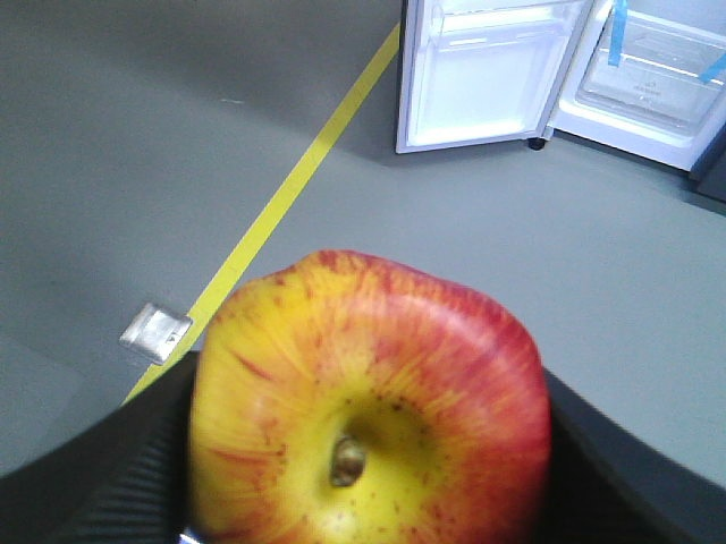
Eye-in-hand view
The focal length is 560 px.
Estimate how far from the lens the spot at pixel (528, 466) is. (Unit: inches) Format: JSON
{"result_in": 3.8}
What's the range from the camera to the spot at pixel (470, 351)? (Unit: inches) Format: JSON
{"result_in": 3.9}
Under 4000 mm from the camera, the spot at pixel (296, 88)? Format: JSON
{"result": true}
